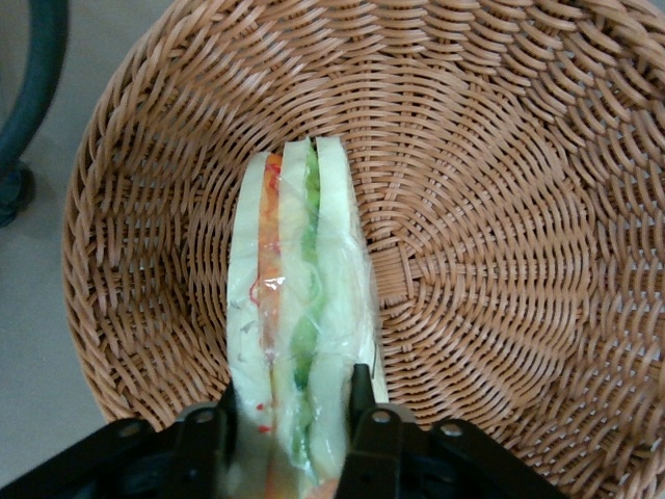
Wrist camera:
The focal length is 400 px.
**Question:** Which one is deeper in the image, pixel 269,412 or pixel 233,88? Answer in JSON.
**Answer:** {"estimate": "pixel 233,88"}

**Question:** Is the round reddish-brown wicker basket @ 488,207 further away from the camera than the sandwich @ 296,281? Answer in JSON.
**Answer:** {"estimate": true}

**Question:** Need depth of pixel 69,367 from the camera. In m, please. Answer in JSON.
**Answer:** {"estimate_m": 0.26}

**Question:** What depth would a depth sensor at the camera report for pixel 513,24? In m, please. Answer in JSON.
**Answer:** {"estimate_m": 0.17}

